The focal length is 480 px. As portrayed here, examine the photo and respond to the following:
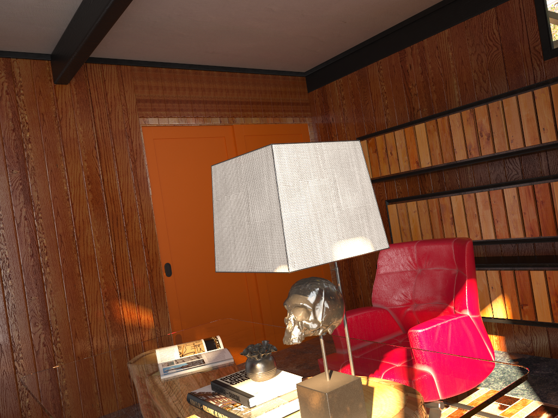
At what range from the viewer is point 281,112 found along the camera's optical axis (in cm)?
460

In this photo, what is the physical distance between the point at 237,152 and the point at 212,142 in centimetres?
25

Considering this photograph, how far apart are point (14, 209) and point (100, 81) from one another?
3.66ft

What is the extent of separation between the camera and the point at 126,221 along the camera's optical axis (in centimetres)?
361

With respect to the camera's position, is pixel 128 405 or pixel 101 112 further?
pixel 101 112

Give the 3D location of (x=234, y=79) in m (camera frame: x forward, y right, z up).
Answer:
(4.31, -0.40, 1.16)

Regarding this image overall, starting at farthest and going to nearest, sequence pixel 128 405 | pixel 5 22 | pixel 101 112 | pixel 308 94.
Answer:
1. pixel 308 94
2. pixel 101 112
3. pixel 5 22
4. pixel 128 405

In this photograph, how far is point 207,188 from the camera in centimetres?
410

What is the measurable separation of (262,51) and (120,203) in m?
1.69

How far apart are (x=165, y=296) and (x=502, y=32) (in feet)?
10.00

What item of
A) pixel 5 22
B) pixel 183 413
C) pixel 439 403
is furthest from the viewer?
pixel 5 22

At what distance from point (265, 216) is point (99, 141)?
2855 mm

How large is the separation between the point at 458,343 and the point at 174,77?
299 centimetres

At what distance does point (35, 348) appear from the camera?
10.4 ft

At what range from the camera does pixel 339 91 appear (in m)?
4.47

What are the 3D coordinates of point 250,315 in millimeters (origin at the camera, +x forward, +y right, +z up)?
(4231, -246, -933)

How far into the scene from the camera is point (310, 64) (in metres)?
4.56

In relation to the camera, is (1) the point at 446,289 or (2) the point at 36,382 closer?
(2) the point at 36,382

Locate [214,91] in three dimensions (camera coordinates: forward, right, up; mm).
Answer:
(4183, -554, 1016)

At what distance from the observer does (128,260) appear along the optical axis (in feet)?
11.8

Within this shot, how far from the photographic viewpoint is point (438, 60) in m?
3.62

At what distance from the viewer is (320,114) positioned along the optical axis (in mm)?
4710

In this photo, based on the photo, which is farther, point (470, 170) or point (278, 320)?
point (278, 320)
